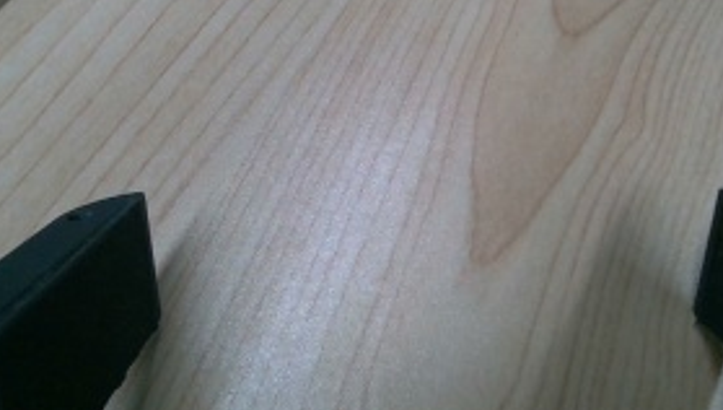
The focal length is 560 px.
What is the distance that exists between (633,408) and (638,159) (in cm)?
5.9

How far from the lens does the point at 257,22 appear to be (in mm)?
153

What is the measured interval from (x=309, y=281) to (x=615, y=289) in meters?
0.07

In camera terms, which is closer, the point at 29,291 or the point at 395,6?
the point at 29,291

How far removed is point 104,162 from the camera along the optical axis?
135 mm

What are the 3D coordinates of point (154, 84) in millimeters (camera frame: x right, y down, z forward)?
(-54, -31, 144)

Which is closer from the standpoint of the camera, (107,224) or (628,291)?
(107,224)

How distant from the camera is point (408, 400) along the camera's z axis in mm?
114

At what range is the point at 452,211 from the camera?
131mm

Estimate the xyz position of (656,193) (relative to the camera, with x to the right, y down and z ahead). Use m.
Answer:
(0.071, -0.003, 0.133)

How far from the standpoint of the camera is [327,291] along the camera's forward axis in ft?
0.40

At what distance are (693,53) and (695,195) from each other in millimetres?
45

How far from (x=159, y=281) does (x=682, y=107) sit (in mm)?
134

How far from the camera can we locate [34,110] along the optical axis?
14.1 cm

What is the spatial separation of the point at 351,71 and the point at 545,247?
6.6cm

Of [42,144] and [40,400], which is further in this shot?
[42,144]

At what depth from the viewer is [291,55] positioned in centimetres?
14.8

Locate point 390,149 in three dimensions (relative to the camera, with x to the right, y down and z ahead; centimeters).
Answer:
(0.7, -1.4, 13.7)

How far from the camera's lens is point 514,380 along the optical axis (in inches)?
4.55

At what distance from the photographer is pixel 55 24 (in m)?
0.15

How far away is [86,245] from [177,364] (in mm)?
45
